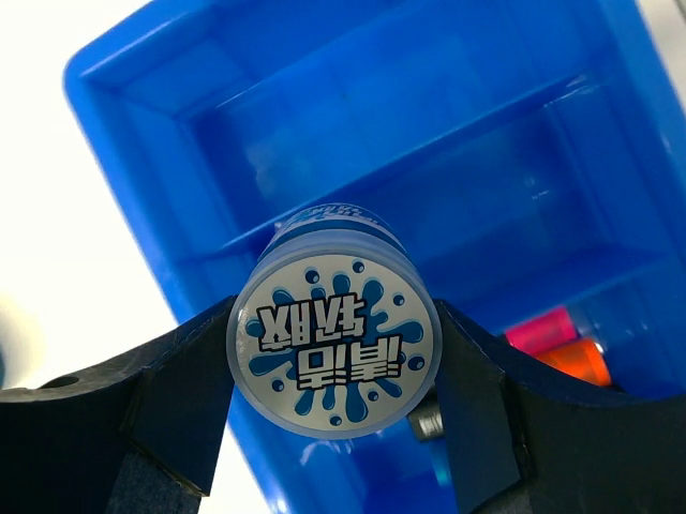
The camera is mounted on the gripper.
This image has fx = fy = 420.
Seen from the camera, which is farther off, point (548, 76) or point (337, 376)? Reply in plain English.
Point (548, 76) is the farther one.
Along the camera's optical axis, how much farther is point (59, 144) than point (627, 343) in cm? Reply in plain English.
Depth difference is 3.3 cm.
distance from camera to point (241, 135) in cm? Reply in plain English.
It's roughly 23.9 cm from the lens.
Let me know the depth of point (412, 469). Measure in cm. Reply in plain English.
I'd say 24.3 cm.
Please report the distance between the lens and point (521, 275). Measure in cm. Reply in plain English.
Approximately 22.8 cm.
